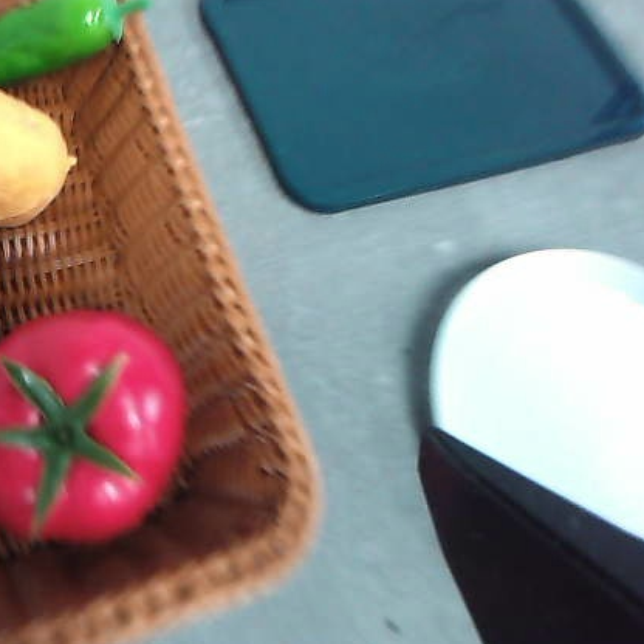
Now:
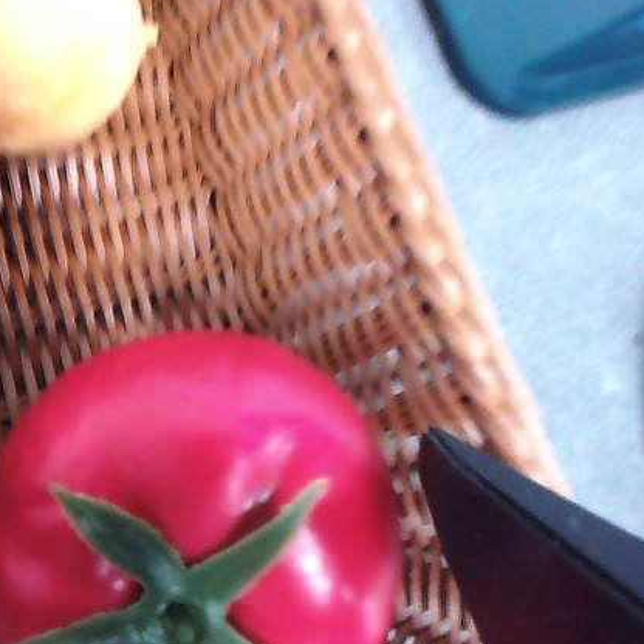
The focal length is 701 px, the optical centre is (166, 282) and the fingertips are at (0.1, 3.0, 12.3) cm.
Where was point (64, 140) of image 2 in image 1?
[20, 217]
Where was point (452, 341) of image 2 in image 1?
[230, 322]
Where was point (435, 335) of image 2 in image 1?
[223, 319]
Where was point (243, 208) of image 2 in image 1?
[133, 262]
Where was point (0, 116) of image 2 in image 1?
out of view
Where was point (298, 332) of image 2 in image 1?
[163, 332]
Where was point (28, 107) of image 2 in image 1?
[0, 198]
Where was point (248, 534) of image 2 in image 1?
[92, 387]
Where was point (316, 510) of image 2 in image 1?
[125, 374]
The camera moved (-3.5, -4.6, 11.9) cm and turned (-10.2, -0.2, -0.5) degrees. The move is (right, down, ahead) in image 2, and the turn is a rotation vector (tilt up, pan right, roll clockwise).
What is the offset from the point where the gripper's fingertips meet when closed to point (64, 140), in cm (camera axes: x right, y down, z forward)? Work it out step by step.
Match in image 1: (20, 217)
Lens distortion: small
With the camera's turn undone = (20, 217) rotated by (10.2, 0.2, 0.5) degrees = (19, 86)
Parallax in y = 86 − 140 = -54 px
Pixels from centre = 86 − 282 = -196 px
Depth = (focal length × move down − pixels from centre × move ahead) / parallax = (701 × (-4.6) − (-196) × 11.9) / (-54) = (-3224.6 − (-2332.4)) / (-54) = -892.2 / (-54) = 16.5 cm
Right of the camera = (x − centre x) × depth / focal length = (64 − 166) × 16.5 / 701 = -2.4 cm
Down from the camera = (y − centre y) × depth / focal length = (140 − 282) × 16.5 / 701 = -3.3 cm
From the fingertips = (right, down, depth) − fingertips = (-2.4, -3.3, 16.5) − (0.1, 3.0, 12.3) = (-2.5, -6.3, 4.2) cm
Would closing now pinch that exact spot? no
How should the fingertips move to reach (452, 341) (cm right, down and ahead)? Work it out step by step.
Match in image 1: (230, 322)
Lens distortion: small
With the camera's turn undone = (230, 322) rotated by (10.2, 0.2, 0.5) degrees = (233, 197)
Parallax in x = 233 − 452 = -219 px
Pixels from centre = 233 − 166 = 67 px
Depth = (focal length × move right − pixels from centre × move ahead) / parallax = (701 × (-3.5) − 67 × 11.9) / (-219) = (-2453.5 − 797.3) / (-219) = -3250.8 / (-219) = 14.8 cm
Right of the camera = (x − centre x) × depth / focal length = (452 − 166) × 14.8 / 701 = 6.0 cm
Down from the camera = (y − centre y) × depth / focal length = (341 − 282) × 14.8 / 701 = 1.2 cm
From the fingertips = (right, down, depth) − fingertips = (6.0, 1.2, 14.8) − (0.1, 3.0, 12.3) = (5.9, -1.8, 2.5) cm
Would closing now pinch that exact spot? no
